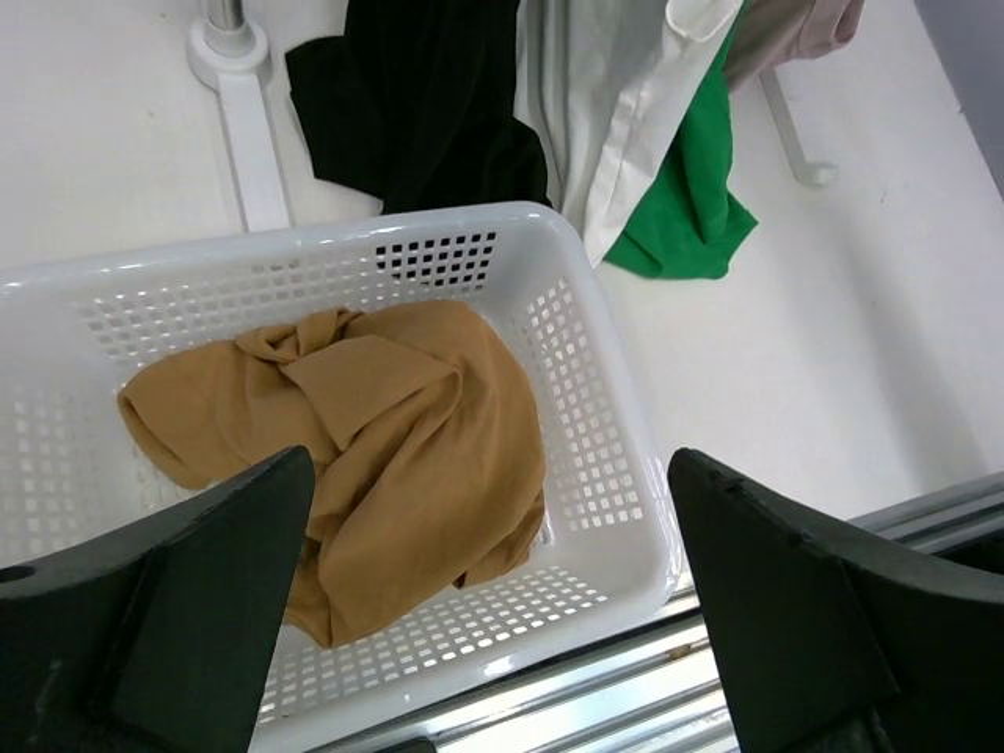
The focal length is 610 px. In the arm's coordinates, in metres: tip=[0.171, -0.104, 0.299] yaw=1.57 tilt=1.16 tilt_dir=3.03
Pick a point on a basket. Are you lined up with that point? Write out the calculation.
Basket: pixel (314, 239)
Spot straight below the gripper: (401, 517)
Offset right in the image ≈ -0.061 m
Offset up in the image ≈ 0.152 m
Image right, in the arm's axes = (cos(yaw), sin(yaw)) = (cos(1.57), sin(1.57)) = (0.001, 1.000)
Image up, in the arm's axes = (-sin(yaw), cos(yaw)) = (-1.000, 0.001)
Move = offset right * image right + offset up * image up = -0.061 * (0.001, 1.000) + 0.152 * (-1.000, 0.001) = (-0.152, -0.061) m
New position = tip + move = (0.171, -0.104) + (-0.152, -0.061) = (0.019, -0.165) m
Distance to move = sqrt((-0.152)^2 + (-0.061)^2) = 0.164 m
Lined up (within 0.02 m)? 0.164 >= 0.02, so no
